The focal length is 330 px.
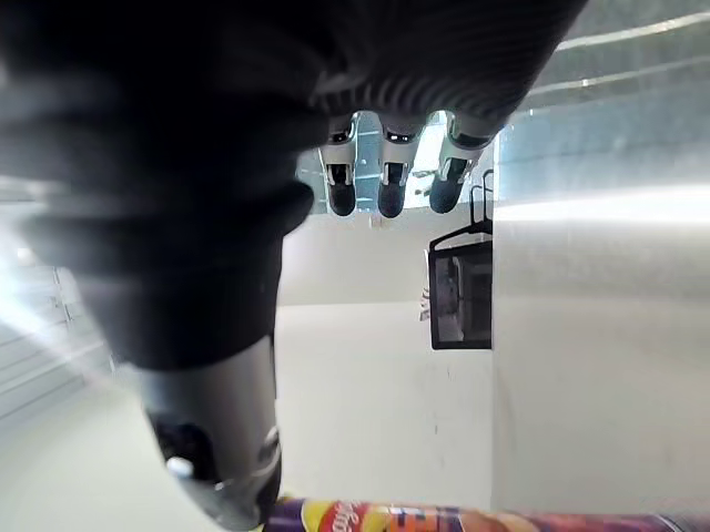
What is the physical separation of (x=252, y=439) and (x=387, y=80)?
0.079 m

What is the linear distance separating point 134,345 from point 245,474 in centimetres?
3.8

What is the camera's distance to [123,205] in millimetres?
46

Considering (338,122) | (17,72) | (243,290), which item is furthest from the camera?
(338,122)

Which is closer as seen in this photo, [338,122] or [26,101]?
[26,101]

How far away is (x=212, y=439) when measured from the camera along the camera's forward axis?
0.068m

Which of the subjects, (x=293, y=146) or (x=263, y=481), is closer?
(x=293, y=146)

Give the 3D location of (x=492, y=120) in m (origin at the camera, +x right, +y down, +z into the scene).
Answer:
(0.041, -0.044, 0.093)

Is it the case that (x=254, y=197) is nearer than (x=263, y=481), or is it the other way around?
(x=254, y=197)

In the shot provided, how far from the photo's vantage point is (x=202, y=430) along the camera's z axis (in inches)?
2.62

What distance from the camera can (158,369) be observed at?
2.36 inches

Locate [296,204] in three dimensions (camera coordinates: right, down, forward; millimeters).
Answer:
(-8, -13, 58)

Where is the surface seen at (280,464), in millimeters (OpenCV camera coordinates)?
(-16, 47, 84)

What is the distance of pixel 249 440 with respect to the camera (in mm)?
71

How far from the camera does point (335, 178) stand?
0.620 feet

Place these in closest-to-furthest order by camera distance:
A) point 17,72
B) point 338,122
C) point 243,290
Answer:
point 17,72
point 243,290
point 338,122

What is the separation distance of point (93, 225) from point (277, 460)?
0.212 feet

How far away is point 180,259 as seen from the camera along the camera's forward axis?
0.167 ft

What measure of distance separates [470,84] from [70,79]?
66 millimetres

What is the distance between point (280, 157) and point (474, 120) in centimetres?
6.6

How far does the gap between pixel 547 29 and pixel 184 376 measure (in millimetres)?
88

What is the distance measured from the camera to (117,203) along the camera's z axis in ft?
0.150

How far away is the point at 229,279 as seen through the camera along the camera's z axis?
0.182ft
